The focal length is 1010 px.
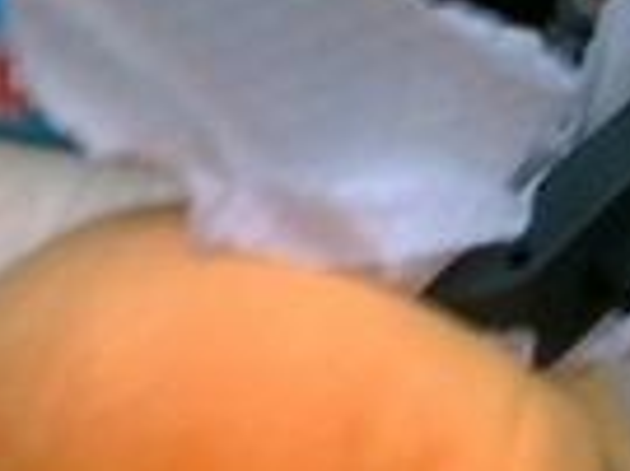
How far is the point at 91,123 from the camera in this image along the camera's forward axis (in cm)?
11.7

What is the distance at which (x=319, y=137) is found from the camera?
115 millimetres

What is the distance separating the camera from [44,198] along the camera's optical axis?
1.001 ft

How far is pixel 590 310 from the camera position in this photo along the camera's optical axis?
133 mm

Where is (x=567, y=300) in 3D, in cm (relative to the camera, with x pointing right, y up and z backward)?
(3.0, -0.8, -12.8)

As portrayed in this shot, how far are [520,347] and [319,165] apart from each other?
0.034 metres

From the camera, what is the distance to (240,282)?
4.08 inches

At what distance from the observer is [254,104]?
113 millimetres

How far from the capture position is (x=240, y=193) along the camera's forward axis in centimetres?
11.3

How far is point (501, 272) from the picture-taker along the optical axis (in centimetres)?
12.1

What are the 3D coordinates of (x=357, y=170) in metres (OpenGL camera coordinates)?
(0.004, 0.007, -0.116)

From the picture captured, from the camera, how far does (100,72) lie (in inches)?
4.45

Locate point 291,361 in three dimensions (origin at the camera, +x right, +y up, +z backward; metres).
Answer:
(-0.002, -0.011, -0.090)
